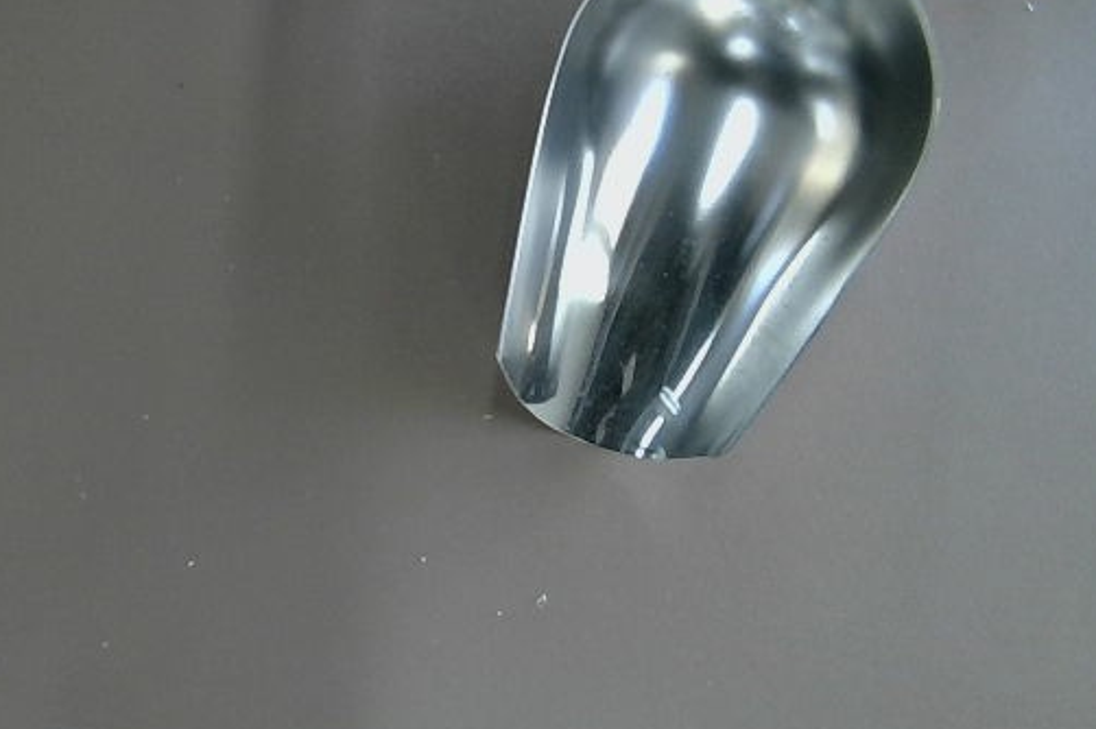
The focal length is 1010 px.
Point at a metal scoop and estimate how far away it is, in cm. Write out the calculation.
Pixel: (723, 197)
Edge pixels: (554, 67), (912, 172)
Size in the image = √((912 - 554)² + (172 - 67)²) = 373 px
Physical size ≈ 9.6 cm
Depth = focal length · physical size / size in the image = 1010 · 9.6 / 373 = 26.0 cm
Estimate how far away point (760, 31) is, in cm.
27.1
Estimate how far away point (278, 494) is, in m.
0.291
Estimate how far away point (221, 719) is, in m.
0.288
